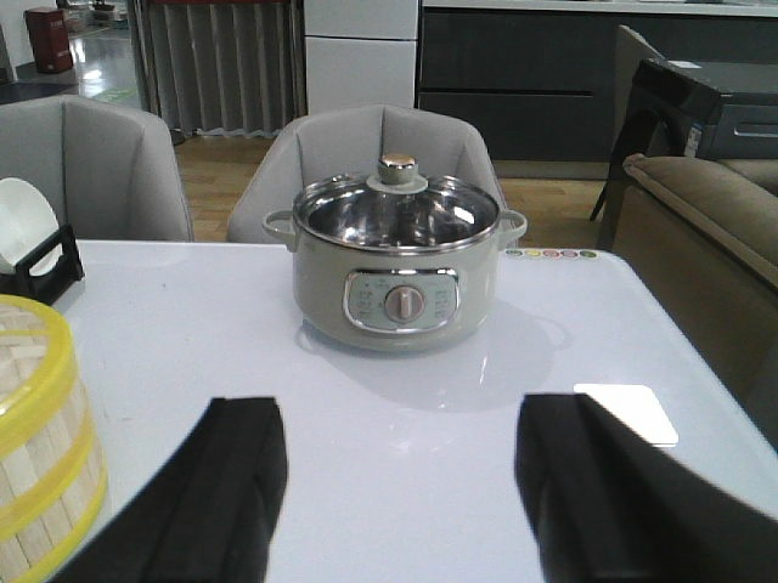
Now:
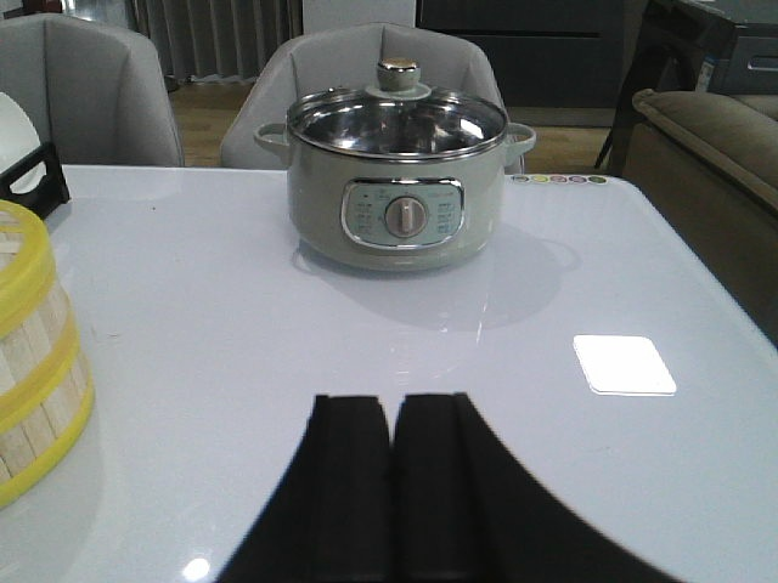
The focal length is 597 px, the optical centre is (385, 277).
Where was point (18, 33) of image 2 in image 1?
[38, 114]
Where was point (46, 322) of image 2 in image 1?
[68, 420]
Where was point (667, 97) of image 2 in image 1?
[657, 163]
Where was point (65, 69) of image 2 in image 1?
[81, 147]
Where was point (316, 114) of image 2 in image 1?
[319, 201]
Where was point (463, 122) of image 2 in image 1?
[459, 210]
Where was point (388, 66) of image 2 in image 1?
[388, 162]
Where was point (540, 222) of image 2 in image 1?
[533, 299]
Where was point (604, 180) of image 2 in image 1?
[595, 255]
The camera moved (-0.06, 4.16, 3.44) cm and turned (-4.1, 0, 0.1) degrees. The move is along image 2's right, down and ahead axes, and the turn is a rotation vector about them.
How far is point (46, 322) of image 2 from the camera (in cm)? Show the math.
In image 1: (68, 420)
Lens distortion: small
Corrected for the turn = (68, 420) rotated by (4.1, 0, -0.1) degrees = (73, 376)
Shift in y = 376 - 322 = 54 px
Pixels from centre = 376 - 277 = 99 px
Depth = (focal length × move down - pixels from centre × move ahead) / shift = (597 × 4.16 - 99 × 3.44) / 54 = (2483.52 - 340.56) / 54 = 2142.96 / 54 = 39.7 cm
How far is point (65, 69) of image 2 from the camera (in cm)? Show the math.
In image 1: (81, 147)
Lens distortion: small
Corrected for the turn = (81, 147) rotated by (4.1, 0, -0.1) degrees = (75, 102)
Shift in y = 102 - 69 = 33 px
Pixels from centre = 102 - 277 = -175 px
Depth = (focal length × move down - pixels from centre × move ahead) / shift = (597 × 4.16 - (-175) × 3.44) / 33 = (2483.52 - (-602)) / 33 = 3085.52 / 33 = 93.5 cm
